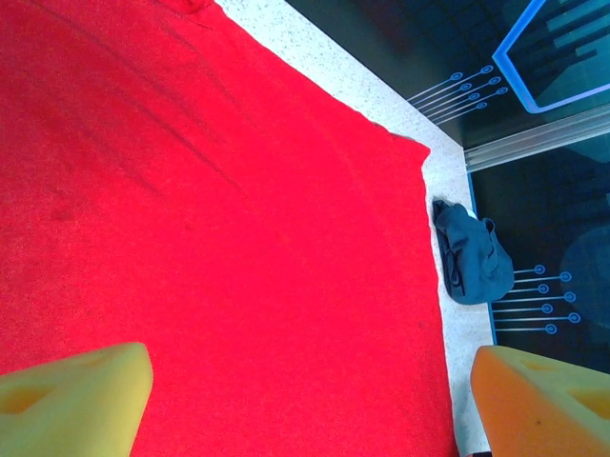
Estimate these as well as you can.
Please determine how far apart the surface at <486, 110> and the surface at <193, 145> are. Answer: 57.2 cm or so.
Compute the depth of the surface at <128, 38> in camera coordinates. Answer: 26.5 cm from the camera.
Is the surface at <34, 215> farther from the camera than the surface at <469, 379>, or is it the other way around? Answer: The surface at <469, 379>, it's more distant.
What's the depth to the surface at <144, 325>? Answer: I'd say 23.4 cm.
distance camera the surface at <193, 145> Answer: Approximately 28.8 cm.
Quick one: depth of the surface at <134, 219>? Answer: 24.2 cm from the camera.
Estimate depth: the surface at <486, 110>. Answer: It's 65.8 cm away.
